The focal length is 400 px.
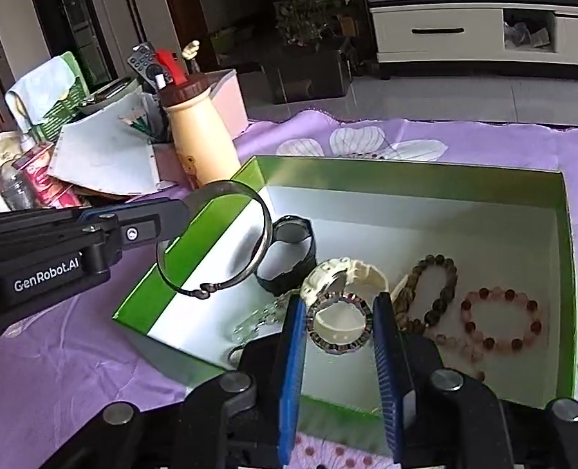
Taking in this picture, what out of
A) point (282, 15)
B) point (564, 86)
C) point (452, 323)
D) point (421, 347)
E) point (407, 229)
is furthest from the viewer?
point (282, 15)

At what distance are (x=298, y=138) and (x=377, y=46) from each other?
143.2cm

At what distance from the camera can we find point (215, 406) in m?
0.072

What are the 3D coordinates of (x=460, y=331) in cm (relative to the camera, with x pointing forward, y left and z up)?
(25.2, -11.7, -7.0)

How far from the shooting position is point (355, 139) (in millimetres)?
505

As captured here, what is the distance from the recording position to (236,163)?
1.628 feet

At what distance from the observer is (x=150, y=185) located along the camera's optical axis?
0.475 metres

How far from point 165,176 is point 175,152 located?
52mm

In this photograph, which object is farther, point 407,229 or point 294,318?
point 407,229

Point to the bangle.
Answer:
[212, 238]

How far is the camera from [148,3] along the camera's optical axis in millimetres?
2332

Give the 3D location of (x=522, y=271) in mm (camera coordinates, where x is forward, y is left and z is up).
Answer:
(271, -180, -32)

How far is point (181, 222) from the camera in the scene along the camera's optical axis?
0.197 meters

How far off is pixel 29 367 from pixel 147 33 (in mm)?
2818

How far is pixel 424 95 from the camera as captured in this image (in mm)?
1575

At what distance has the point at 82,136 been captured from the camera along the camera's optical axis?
0.526m

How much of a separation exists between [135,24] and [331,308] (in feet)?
10.087

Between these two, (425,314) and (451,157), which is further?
(451,157)
